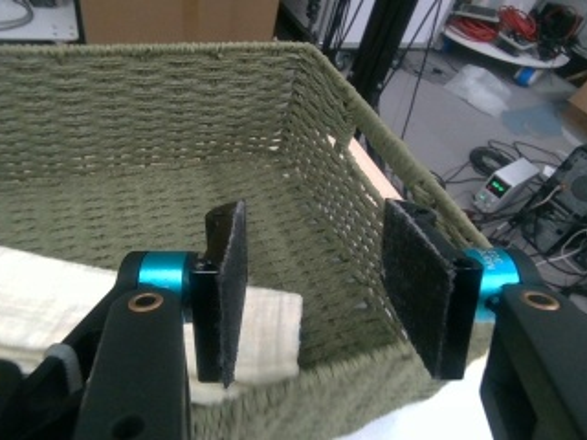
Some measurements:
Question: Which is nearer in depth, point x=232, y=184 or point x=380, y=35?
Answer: Point x=232, y=184

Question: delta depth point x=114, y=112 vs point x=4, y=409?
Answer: 256 mm

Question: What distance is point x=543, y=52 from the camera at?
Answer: 2340 mm

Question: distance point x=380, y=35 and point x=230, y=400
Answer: 1174 mm

